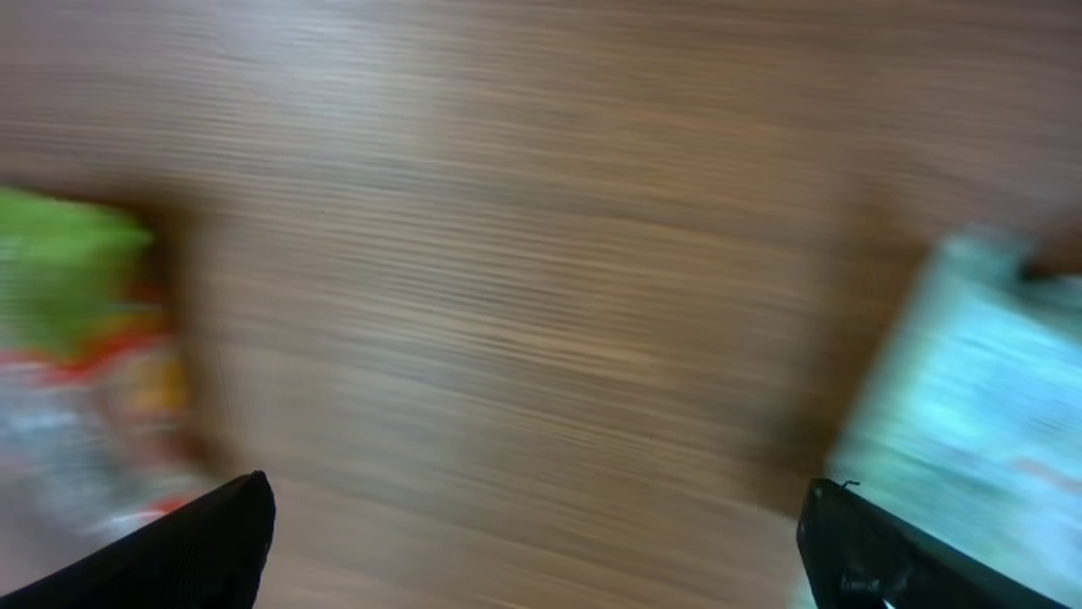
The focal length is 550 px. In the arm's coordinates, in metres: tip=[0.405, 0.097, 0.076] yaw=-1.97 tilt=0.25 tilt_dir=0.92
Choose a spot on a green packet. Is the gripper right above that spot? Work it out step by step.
Green packet: at (73, 244)
Spot straight below the gripper: (603, 318)
Error right in the picture ≈ -0.179 m
Error up in the picture ≈ 0.019 m
Picture right, in the arm's axes = (cos(yaw), sin(yaw)) = (cos(-1.97), sin(-1.97)) = (-0.389, -0.921)
Picture up, in the arm's axes = (-sin(yaw), cos(yaw)) = (0.921, -0.389)
Move = error right * picture right + error up * picture up = -0.179 * (-0.389, -0.921) + 0.019 * (0.921, -0.389) = (0.087, 0.157) m
New position = tip + move = (0.405, 0.097) + (0.087, 0.157) = (0.492, 0.254) m
Length of the move = sqrt(0.087^2 + 0.157^2) = 0.179 m
Lined up (within 0.02 m)? 0.179 >= 0.02, so no
